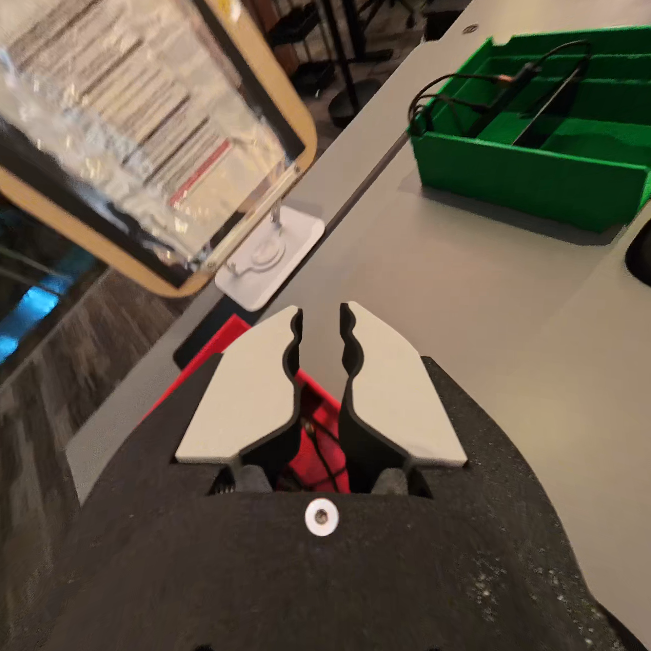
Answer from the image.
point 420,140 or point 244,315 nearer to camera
Point 420,140.
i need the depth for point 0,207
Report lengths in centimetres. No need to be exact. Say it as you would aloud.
Three hundred ninety-five centimetres.
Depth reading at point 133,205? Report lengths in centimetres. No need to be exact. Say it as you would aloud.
Thirty-three centimetres.
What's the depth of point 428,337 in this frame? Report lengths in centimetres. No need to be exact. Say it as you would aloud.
Thirty-seven centimetres.
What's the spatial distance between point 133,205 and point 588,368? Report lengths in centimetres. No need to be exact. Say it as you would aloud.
Fifty-five centimetres.
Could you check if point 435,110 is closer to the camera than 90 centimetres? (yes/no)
Yes.
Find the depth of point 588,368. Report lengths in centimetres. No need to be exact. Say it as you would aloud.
Twenty-nine centimetres.
